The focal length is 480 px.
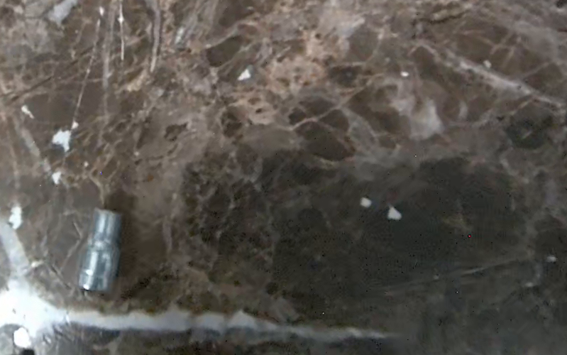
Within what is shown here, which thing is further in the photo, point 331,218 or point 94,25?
point 331,218

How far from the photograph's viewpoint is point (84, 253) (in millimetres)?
130

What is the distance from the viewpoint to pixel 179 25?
5.33 inches

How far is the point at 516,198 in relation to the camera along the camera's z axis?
0.532ft

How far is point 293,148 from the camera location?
0.145m

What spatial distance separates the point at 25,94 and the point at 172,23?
48 millimetres

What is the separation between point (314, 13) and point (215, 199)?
0.192 feet

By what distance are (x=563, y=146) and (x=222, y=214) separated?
0.097m

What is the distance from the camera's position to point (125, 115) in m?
0.132

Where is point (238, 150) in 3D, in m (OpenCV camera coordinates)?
(-0.013, -0.007, 0.141)

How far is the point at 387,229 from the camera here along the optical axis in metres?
0.153

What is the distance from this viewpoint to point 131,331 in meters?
0.134

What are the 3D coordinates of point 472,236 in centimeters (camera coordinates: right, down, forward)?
(4.8, 1.3, 15.9)

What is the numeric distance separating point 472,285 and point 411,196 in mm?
27

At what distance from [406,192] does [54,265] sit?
10.1 cm

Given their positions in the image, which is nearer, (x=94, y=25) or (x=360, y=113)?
(x=94, y=25)

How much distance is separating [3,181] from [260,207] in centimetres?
7.4

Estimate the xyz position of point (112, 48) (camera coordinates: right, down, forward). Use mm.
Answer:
(-49, -34, 130)

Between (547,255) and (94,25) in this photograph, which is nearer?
(94,25)

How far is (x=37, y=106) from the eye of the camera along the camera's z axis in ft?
0.409

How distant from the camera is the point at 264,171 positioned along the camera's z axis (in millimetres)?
143
